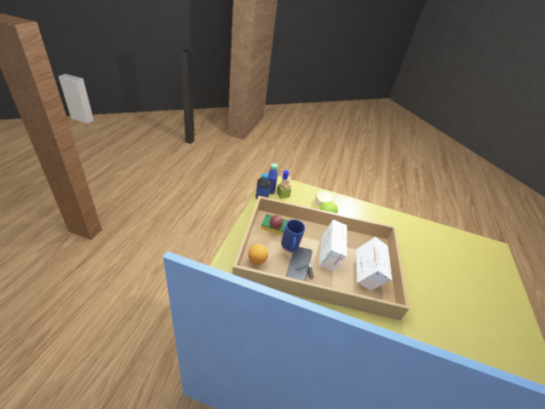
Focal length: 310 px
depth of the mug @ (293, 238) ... 1.14 m
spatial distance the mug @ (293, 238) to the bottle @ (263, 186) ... 0.35 m
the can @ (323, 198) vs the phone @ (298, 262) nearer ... The phone
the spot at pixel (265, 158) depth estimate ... 2.95 m
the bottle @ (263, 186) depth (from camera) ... 1.40 m
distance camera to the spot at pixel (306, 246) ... 1.28 m
